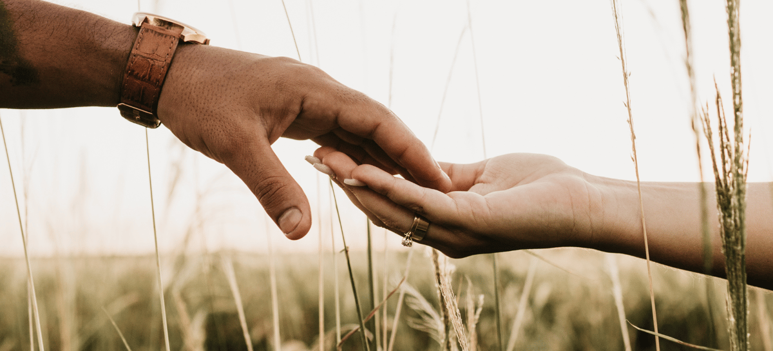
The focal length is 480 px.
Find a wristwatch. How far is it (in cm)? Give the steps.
Position in the image: (151, 65)
Opposite edges: (131, 120), (169, 19)
Apparent size = sqrt((169 - 131)^2 + (120 - 19)^2) = 108 px
True size: about 6.3 cm
Distance = focal length * true size / apparent size = 480 * 6.3 / 108 = 28.0 cm
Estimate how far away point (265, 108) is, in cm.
26.5
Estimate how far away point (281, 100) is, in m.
0.267
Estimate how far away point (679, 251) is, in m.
0.302
